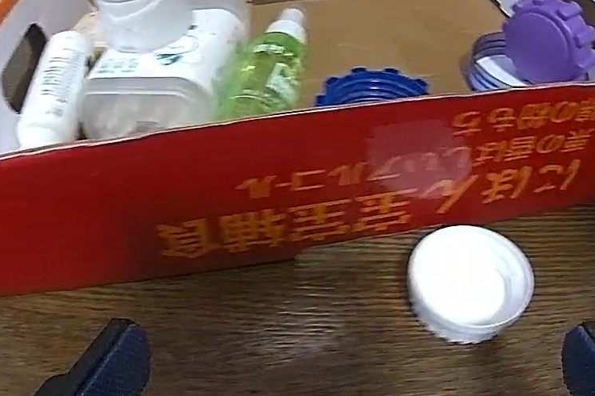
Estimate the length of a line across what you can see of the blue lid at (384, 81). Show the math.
Real size ≈ 4.5 cm
Opposite edges: (323, 89), (420, 78)
Size in the image = √((420 - 323)² + (89 - 78)²) = 98 px
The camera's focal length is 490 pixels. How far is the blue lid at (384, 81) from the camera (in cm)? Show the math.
Distance from the camera = focal length × real size / size in the image = 490 × 4.5 / 98 = 22.5 cm
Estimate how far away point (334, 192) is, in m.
0.149
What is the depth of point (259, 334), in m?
0.153
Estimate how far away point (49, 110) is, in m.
0.175
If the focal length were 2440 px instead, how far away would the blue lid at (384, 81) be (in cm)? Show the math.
Distance from the camera = focal length × real size / size in the image = 2440 × 4.5 / 98 = 112.0 cm
